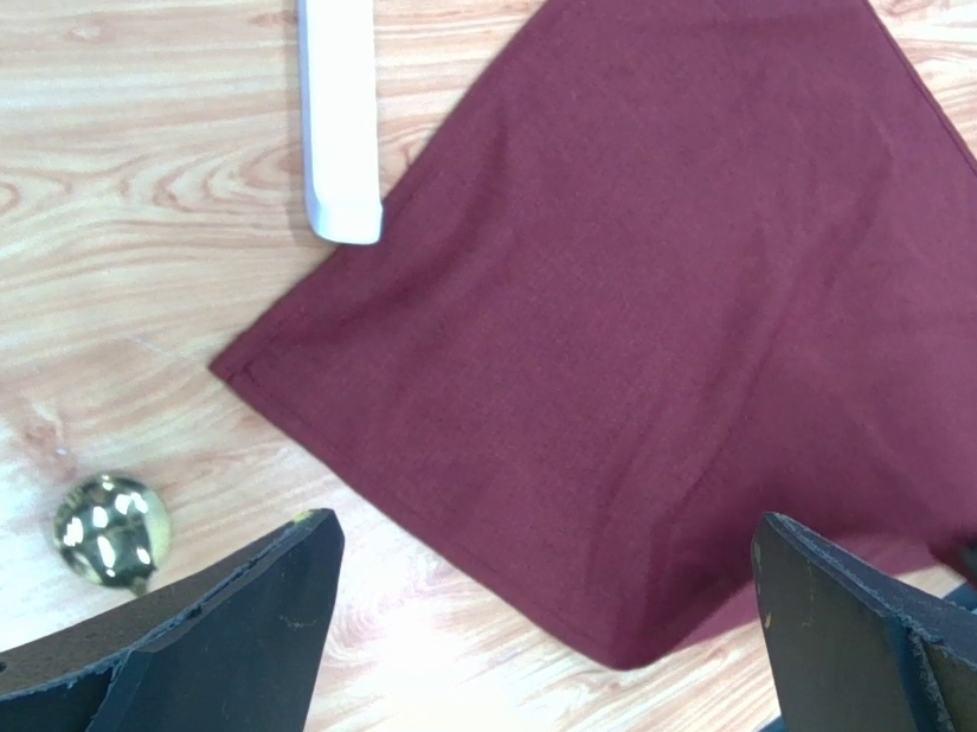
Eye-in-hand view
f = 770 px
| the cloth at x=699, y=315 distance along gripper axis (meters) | 0.27 |
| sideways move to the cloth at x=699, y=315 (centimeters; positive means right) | 9 |
